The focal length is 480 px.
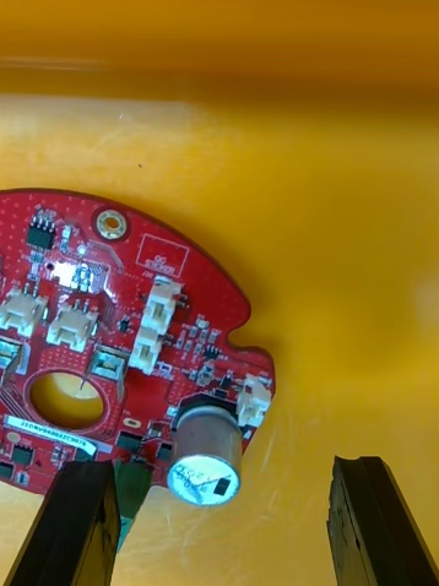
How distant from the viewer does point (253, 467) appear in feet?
0.453

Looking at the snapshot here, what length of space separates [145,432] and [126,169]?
6.8 cm

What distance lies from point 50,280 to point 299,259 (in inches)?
2.32

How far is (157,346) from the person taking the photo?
113 mm

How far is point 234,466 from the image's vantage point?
115 mm

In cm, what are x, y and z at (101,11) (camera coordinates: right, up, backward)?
(-2.5, 5.9, -9.5)

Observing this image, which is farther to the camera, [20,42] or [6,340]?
[6,340]

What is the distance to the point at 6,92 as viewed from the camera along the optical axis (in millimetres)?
102

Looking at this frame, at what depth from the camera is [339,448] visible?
0.135 m

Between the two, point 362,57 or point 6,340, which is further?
point 6,340

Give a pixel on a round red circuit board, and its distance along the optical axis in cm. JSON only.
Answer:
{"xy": [106, 345], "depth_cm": 11.9}

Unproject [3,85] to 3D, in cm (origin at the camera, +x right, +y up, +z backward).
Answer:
(-4.7, 4.5, -10.1)

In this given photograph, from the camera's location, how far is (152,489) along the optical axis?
14.2 cm

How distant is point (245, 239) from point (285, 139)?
0.97 inches

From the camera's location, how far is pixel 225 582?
0.155 m

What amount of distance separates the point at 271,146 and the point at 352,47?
27 millimetres

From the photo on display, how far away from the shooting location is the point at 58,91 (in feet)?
0.333
